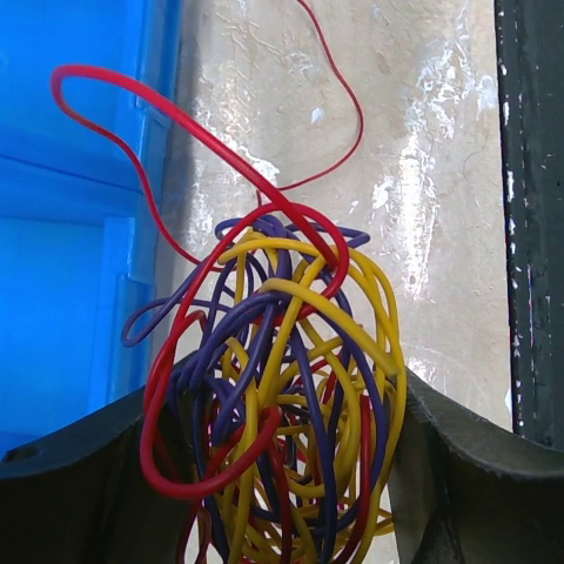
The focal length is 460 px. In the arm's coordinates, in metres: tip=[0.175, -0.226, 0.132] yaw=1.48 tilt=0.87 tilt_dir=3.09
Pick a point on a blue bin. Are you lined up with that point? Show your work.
Blue bin: at (45, 235)
Where the gripper would land if lowered straight down: (292, 361)
Offset right in the image ≈ -0.155 m
Offset up in the image ≈ 0.055 m
Image right, in the arm's axes = (cos(yaw), sin(yaw)) = (cos(1.48), sin(1.48)) = (0.091, 0.996)
Image up, in the arm's axes = (-sin(yaw), cos(yaw)) = (-0.996, 0.091)
Move = offset right * image right + offset up * image up = -0.155 * (0.091, 0.996) + 0.055 * (-0.996, 0.091) = (-0.069, -0.149) m
Goal = tip + move = (0.175, -0.226) + (-0.069, -0.149) = (0.106, -0.375) m
Distance to move = sqrt((-0.069)^2 + (-0.149)^2) = 0.164 m
Lined up (within 0.02 m)? 0.164 >= 0.02, so no
